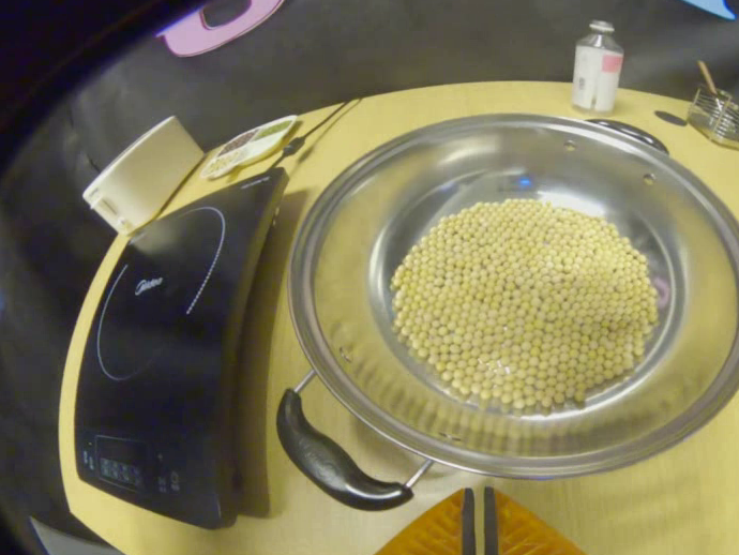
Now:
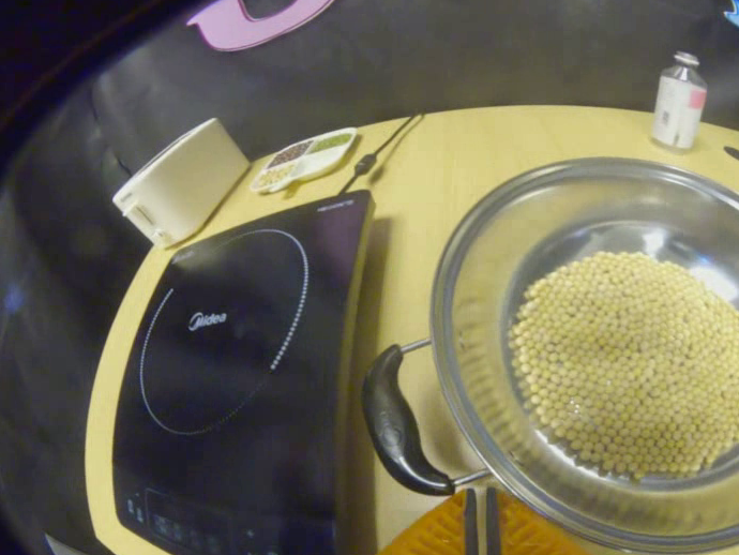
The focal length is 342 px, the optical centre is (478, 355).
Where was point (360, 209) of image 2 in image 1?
[272, 184]
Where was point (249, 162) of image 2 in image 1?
[203, 152]
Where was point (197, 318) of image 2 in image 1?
[141, 284]
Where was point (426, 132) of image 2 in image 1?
[358, 114]
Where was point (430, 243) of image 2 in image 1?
hidden
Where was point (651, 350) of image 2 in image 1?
[518, 286]
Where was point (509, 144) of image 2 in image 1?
[427, 118]
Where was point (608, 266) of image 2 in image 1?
[486, 214]
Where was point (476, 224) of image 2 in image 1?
[347, 183]
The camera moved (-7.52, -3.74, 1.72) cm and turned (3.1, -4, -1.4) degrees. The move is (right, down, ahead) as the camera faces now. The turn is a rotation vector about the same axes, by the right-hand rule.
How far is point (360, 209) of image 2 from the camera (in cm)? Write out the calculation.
Same point in image 1: (272, 184)
Lens distortion: too large to triangulate
Depth by eye ≈ 24.6 cm
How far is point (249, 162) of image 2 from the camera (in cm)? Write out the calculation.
Same point in image 1: (203, 152)
Lens distortion: too large to triangulate
Depth by eye ≈ 43.4 cm
